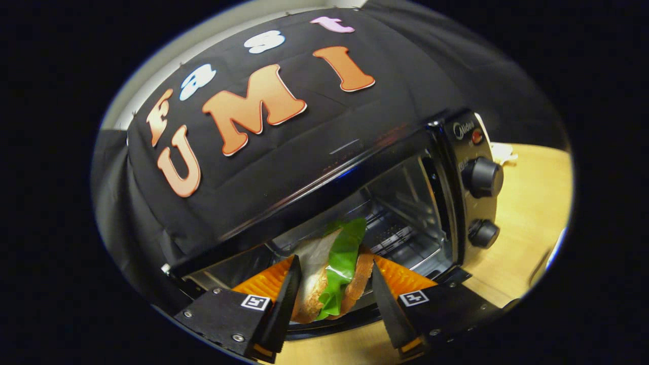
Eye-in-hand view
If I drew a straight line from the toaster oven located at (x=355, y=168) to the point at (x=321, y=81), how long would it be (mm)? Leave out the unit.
570

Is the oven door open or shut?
Open

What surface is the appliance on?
It is on a light wooden tabletop.

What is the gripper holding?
A sandwich with something green in it

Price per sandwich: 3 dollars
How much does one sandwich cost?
3 dollars

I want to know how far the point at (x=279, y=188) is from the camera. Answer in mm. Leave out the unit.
532

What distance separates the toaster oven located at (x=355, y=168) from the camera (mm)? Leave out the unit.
72

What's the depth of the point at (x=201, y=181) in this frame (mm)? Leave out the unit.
500

